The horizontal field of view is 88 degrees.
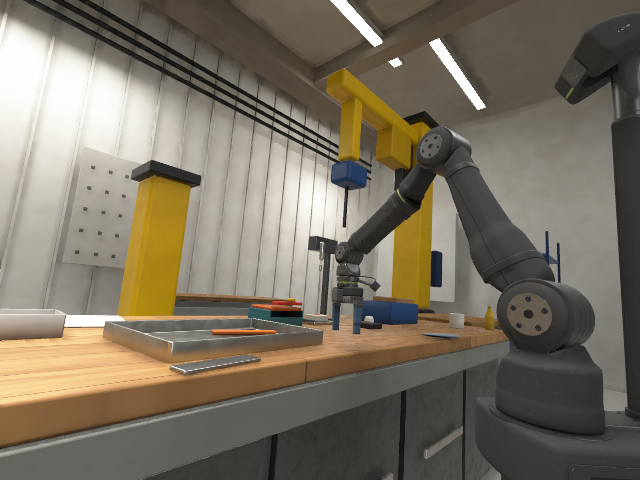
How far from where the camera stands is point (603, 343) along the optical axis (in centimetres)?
461.3

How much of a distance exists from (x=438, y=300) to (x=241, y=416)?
18.907ft

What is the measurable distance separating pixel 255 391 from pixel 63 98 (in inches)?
158.27

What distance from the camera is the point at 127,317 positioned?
137.3 cm

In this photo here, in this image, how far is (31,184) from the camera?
314.3 cm

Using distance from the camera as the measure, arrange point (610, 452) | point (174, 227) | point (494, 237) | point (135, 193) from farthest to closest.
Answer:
point (135, 193) > point (174, 227) > point (494, 237) > point (610, 452)

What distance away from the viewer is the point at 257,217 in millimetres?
5075

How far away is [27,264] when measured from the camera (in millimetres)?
3096

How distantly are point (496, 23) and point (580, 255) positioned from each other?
3481 millimetres

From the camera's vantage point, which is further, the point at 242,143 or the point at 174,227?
the point at 242,143

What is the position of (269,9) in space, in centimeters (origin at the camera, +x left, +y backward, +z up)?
(64.2, -420.4, 292.8)

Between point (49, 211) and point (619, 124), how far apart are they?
13.566 feet

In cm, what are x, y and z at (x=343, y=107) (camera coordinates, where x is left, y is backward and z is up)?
(-25.9, -364.6, 146.0)

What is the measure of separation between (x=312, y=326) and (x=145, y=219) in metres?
1.390

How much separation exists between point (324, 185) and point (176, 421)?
19.206ft

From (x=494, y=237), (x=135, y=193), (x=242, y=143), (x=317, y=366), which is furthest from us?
(x=242, y=143)

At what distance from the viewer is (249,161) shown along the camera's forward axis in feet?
16.431

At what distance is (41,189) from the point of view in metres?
3.195

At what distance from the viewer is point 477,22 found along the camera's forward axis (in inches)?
163.63

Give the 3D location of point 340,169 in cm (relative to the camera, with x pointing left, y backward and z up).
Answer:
(-21.1, -340.1, 72.5)

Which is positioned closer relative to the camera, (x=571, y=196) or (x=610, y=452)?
(x=610, y=452)

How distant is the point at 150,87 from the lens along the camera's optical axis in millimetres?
3990
